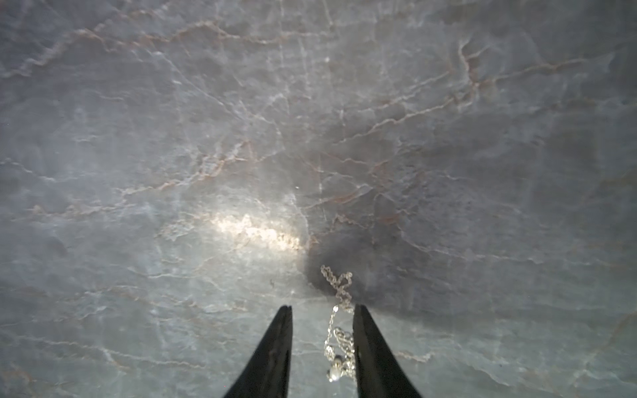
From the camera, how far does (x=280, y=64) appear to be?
94mm

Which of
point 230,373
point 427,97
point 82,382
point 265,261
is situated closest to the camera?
point 427,97

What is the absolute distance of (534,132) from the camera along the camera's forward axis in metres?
0.086

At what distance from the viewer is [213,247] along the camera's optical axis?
0.117 metres

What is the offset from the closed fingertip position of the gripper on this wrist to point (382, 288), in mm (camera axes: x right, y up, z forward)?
(30, 7, 14)

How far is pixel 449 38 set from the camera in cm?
8.3

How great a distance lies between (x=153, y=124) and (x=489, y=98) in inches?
5.79

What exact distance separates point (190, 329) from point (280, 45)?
151 millimetres

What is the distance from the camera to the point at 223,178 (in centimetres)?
10.8

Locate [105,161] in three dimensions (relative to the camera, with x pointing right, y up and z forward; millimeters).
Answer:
(-111, 15, 115)

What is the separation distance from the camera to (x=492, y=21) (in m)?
0.080

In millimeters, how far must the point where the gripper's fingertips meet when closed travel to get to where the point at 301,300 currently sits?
24

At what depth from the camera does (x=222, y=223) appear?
0.113 metres

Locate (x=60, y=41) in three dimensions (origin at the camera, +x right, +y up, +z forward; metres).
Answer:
(-0.123, 0.067, 0.105)

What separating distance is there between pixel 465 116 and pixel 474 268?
0.063 meters

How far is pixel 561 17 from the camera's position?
0.254 ft

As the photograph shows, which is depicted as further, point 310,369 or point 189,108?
point 310,369

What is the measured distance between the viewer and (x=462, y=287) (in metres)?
0.103

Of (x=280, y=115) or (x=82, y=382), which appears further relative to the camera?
(x=82, y=382)

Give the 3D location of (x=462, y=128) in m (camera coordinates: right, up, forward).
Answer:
(0.057, 0.024, 0.089)

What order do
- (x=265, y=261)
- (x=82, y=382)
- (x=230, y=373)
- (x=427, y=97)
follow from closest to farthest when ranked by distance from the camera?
(x=427, y=97)
(x=265, y=261)
(x=230, y=373)
(x=82, y=382)

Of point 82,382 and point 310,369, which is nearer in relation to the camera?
point 310,369

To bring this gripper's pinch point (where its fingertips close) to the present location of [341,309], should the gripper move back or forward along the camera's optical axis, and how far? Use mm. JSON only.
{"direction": "forward", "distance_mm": 19}

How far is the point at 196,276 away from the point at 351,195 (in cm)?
9.5

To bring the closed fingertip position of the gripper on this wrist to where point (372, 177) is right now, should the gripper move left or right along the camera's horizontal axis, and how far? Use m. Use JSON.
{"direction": "right", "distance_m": 0.022}

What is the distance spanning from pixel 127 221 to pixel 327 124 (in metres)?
0.119

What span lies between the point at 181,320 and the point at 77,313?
2.92 inches
